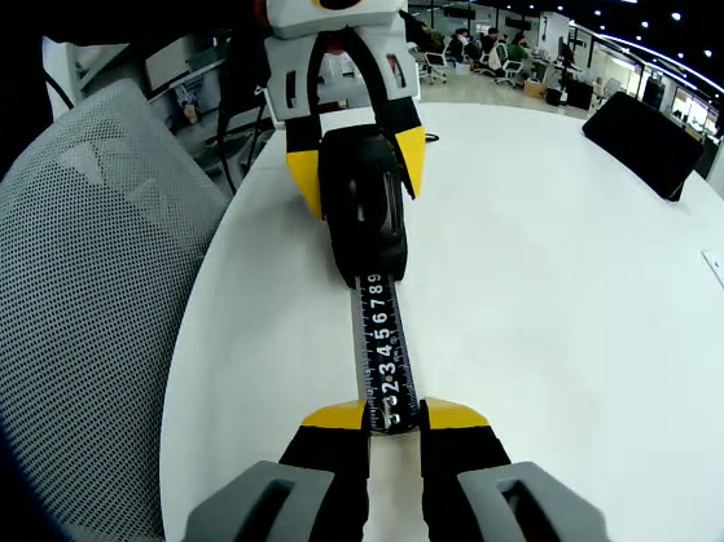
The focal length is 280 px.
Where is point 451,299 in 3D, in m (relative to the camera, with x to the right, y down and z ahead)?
(0.055, 0.018, 0.163)

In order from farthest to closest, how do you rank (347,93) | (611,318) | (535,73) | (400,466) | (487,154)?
(535,73)
(347,93)
(487,154)
(611,318)
(400,466)

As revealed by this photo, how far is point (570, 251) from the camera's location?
17.4 cm

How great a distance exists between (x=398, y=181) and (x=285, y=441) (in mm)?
150

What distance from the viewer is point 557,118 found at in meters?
0.405

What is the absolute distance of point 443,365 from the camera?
13.6 centimetres

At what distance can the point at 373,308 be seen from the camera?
14.9 centimetres

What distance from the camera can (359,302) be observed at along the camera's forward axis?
0.153 metres

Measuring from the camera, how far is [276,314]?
0.562ft

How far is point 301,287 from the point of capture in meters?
0.183

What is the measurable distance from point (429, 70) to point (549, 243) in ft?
14.455

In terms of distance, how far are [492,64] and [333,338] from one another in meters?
5.203

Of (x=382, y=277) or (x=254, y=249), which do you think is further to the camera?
(x=254, y=249)

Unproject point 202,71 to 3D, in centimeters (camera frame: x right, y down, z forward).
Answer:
(-74.9, -88.9, 83.5)

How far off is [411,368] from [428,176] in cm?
19.4

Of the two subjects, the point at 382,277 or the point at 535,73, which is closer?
the point at 382,277

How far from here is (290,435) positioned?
120 mm

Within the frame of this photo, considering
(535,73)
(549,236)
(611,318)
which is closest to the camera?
(611,318)

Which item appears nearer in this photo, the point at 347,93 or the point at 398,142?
the point at 398,142

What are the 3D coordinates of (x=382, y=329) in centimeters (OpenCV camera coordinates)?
(1.1, 3.0, 14.1)

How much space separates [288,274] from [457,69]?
16.964 feet

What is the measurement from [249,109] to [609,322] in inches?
44.96

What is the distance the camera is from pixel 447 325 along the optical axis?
15.2 centimetres
